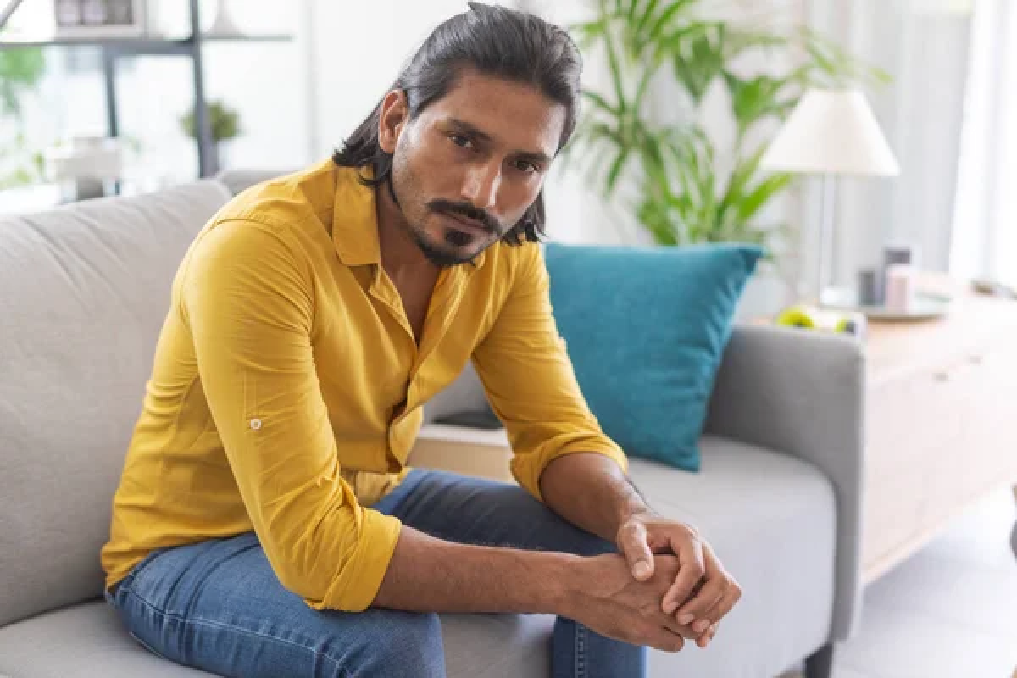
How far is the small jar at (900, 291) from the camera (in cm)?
274.8
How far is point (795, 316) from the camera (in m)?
2.488
